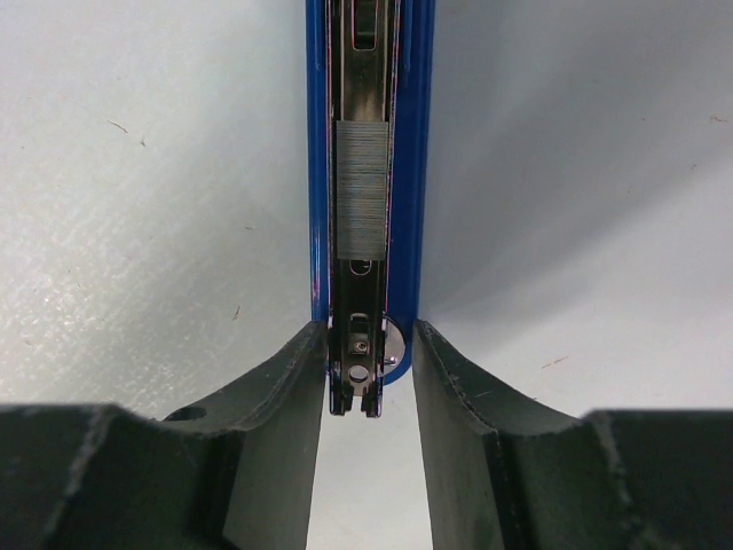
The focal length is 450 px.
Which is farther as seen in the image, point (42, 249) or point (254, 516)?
point (42, 249)

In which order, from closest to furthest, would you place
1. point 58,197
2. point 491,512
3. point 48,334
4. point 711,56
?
point 491,512, point 711,56, point 58,197, point 48,334

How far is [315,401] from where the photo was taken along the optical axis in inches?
4.49

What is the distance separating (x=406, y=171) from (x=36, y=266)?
13.6cm

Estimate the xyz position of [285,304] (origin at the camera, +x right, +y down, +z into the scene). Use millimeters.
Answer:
(-31, 9, 160)

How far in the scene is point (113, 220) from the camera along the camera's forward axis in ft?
0.489

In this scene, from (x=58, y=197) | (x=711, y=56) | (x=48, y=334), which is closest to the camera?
(x=711, y=56)

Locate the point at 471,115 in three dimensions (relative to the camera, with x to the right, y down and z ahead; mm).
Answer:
(29, -47, 129)

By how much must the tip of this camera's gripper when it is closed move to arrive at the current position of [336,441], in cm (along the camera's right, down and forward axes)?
(-1.4, 5.2, 3.9)

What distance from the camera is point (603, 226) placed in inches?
5.58

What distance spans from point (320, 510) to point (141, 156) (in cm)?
16.9

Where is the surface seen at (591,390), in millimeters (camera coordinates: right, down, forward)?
(84, 43, 171)

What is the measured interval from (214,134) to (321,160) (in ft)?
0.113

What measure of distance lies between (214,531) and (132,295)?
13.0 cm

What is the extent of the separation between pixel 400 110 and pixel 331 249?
0.137ft

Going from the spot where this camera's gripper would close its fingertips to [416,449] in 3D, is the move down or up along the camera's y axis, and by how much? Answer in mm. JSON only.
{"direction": "down", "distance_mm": 55}

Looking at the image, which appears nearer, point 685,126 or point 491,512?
point 491,512

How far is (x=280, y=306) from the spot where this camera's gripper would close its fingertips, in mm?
34

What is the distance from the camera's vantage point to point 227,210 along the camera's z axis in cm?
14.6

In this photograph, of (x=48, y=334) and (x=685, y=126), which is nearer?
(x=685, y=126)

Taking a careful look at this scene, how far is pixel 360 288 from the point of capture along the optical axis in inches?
5.01

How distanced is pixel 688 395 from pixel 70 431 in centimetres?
20.2

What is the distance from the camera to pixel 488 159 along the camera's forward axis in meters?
0.134

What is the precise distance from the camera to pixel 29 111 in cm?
13.5

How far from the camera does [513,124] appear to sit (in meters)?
0.130

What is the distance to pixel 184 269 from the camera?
0.156 metres

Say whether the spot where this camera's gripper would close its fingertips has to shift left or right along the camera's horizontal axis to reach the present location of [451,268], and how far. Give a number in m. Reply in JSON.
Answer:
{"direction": "right", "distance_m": 0.028}
